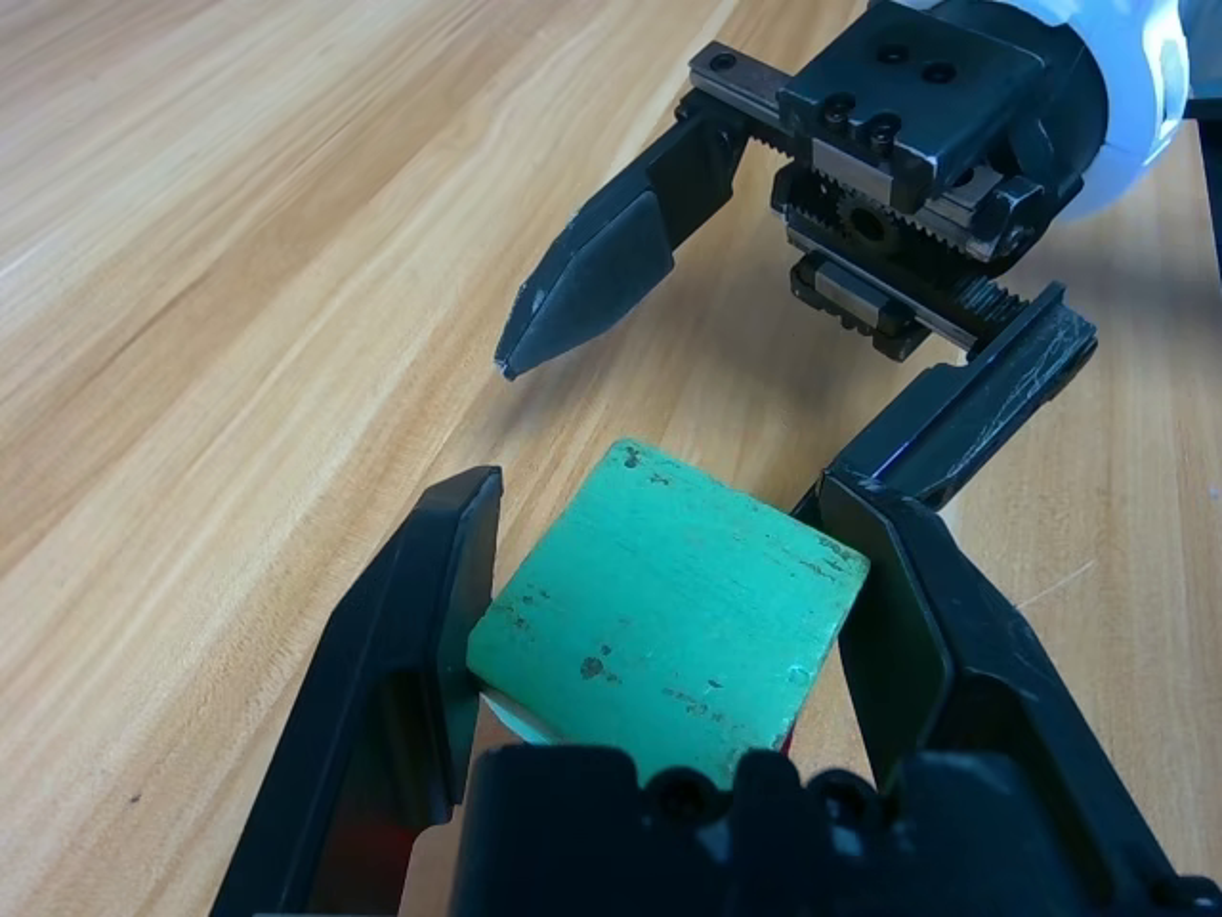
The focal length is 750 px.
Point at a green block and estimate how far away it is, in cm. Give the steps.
Pixel: (669, 610)
Edges: (525, 559), (804, 701)
Size in the image = sqrt((804 - 525)**2 + (701 - 559)**2) = 313 px
True size ~ 3.9 cm
Depth = focal length * true size / size in the image = 750 * 3.9 / 313 = 9.3 cm
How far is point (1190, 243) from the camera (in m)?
0.297
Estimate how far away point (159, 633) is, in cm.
18.4
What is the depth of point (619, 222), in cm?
17.3
